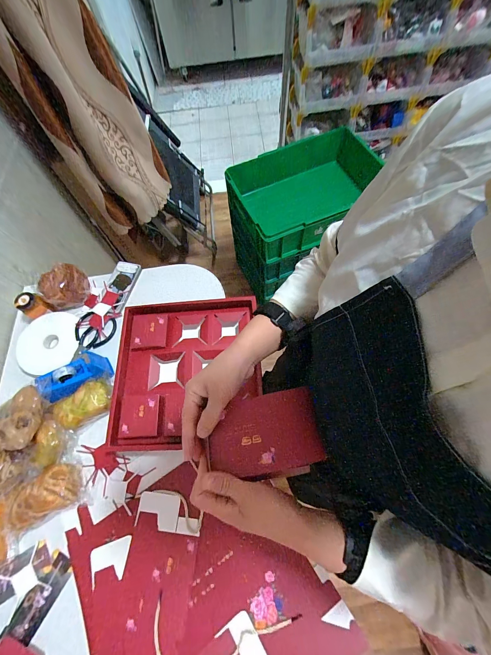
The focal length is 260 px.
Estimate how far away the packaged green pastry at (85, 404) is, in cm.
59.8
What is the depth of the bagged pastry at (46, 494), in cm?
53.6
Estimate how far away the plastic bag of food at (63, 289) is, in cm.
72.9
